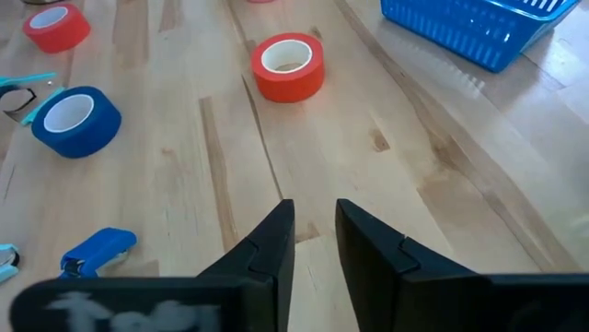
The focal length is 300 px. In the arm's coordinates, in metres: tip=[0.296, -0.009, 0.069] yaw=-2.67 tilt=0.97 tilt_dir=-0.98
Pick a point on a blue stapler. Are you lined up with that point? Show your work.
Blue stapler: pixel (101, 252)
Going straight down, the gripper lands at: (335, 273)
Error right in the image ≈ -0.131 m
Error up in the image ≈ 0.009 m
Image right, in the arm's axes = (cos(yaw), sin(yaw)) = (cos(-2.67), sin(-2.67)) = (-0.891, -0.454)
Image up, in the arm's axes = (-sin(yaw), cos(yaw)) = (0.454, -0.891)
Move = error right * image right + error up * image up = -0.131 * (-0.891, -0.454) + 0.009 * (0.454, -0.891) = (0.121, 0.051) m
New position = tip + move = (0.296, -0.009) + (0.121, 0.051) = (0.417, 0.042) m
Length of the move = sqrt(0.121^2 + 0.051^2) = 0.131 m
Lined up (within 0.02 m)? 0.131 >= 0.02, so no
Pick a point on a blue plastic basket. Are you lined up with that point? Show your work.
Blue plastic basket: pixel (488, 29)
Going straight down, the gripper lands at: (335, 273)
Error right in the image ≈ 0.127 m
Error up in the image ≈ 0.159 m
Image right, in the arm's axes = (cos(yaw), sin(yaw)) = (cos(-2.67), sin(-2.67)) = (-0.891, -0.454)
Image up, in the arm's axes = (-sin(yaw), cos(yaw)) = (0.454, -0.891)
Move = error right * image right + error up * image up = 0.127 * (-0.891, -0.454) + 0.159 * (0.454, -0.891) = (-0.041, -0.199) m
New position = tip + move = (0.296, -0.009) + (-0.041, -0.199) = (0.255, -0.208) m
Length of the move = sqrt((-0.041)^2 + (-0.199)^2) = 0.203 m
Lined up (within 0.02 m)? 0.203 >= 0.02, so no
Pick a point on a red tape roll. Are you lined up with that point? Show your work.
Red tape roll: pixel (289, 84)
Going straight down, the gripper lands at: (335, 273)
Error right in the image ≈ -0.024 m
Error up in the image ≈ 0.138 m
Image right, in the arm's axes = (cos(yaw), sin(yaw)) = (cos(-2.67), sin(-2.67)) = (-0.891, -0.454)
Image up, in the arm's axes = (-sin(yaw), cos(yaw)) = (0.454, -0.891)
Move = error right * image right + error up * image up = -0.024 * (-0.891, -0.454) + 0.138 * (0.454, -0.891) = (0.084, -0.112) m
New position = tip + move = (0.296, -0.009) + (0.084, -0.112) = (0.380, -0.121) m
Length of the move = sqrt(0.084^2 + (-0.112)^2) = 0.140 m
Lined up (within 0.02 m)? 0.140 >= 0.02, so no
